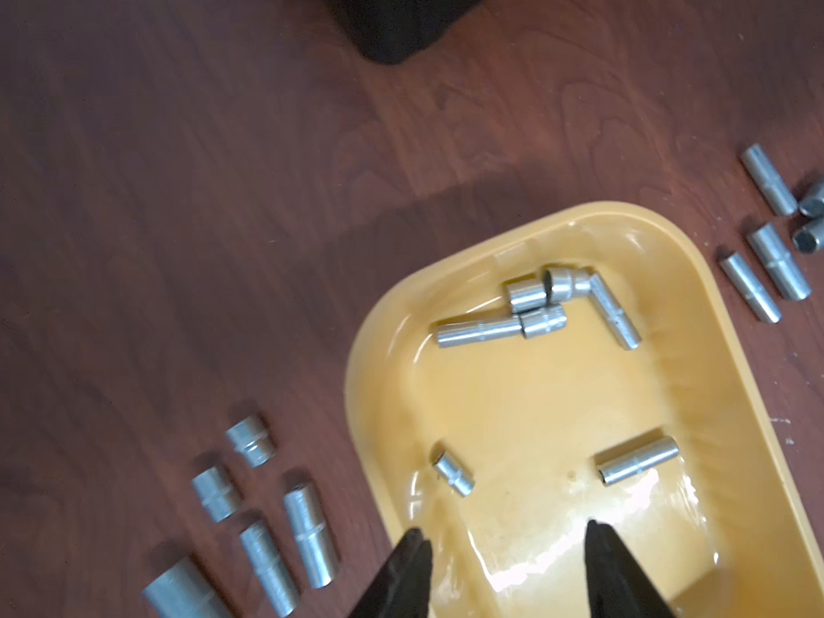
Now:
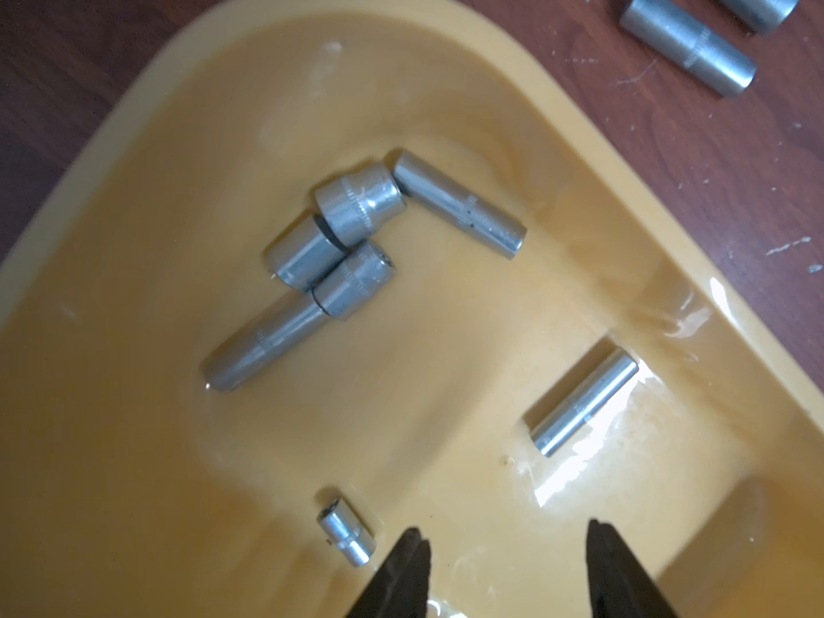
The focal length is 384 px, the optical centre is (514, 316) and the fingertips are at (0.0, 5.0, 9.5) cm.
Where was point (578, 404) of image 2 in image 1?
[637, 458]
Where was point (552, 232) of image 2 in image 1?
[656, 347]
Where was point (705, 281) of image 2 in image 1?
[758, 409]
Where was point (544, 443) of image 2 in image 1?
[608, 475]
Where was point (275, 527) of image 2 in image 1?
[417, 448]
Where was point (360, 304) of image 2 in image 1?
[540, 334]
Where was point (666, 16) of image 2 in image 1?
[743, 271]
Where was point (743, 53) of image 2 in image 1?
[776, 305]
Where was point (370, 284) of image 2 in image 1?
[551, 326]
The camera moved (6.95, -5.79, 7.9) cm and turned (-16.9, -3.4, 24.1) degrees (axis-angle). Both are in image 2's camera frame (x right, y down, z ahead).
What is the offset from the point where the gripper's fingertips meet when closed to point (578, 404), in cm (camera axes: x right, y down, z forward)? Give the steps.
Same point in image 1: (637, 458)
Lens distortion: small
With the camera's turn undone = (637, 458) rotated by (16.9, 3.4, -24.1) degrees = (680, 279)
Shift in y = 279 - 404 = -125 px
Pixels from centre = 279 - 316 = -37 px
Depth = (focal length * move down - pixels from centre * move ahead) / shift = (384 * (-5.79) - (-37) * 7.9) / (-125) = (-2223.36 - (-292.3)) / (-125) = -1931.06 / (-125) = 15.4 cm
Right of the camera: about 2.6 cm
Down from the camera: about 3.3 cm
Offset = (right, down, depth) - fingertips = (2.6, 3.3, 15.4) - (0.0, 5.0, 9.5) = (2.6, -1.7, 5.9) cm
If I closed now, would that point be between the fingertips? no
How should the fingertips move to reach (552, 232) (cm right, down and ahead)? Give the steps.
Same point in image 1: (656, 347)
Lens distortion: small
With the camera's turn undone = (656, 347) rotated by (16.9, 3.4, -24.1) degrees = (665, 164)
Shift in x = 665 - 552 = 113 px
Pixels from centre = 665 - 514 = 151 px
Depth = (focal length * move right - pixels from centre * move ahead) / shift = (384 * 6.95 - 151 * 7.9) / 113 = (2668.8 - 1192.9) / 113 = 1475.9 / 113 = 13.1 cm
Right of the camera: about 1.3 cm
Down from the camera: about -2.7 cm
Offset = (right, down, depth) - fingertips = (1.3, -2.7, 13.1) - (0.0, 5.0, 9.5) = (1.3, -7.7, 3.6) cm
If I closed now, would that point be between the fingertips? no
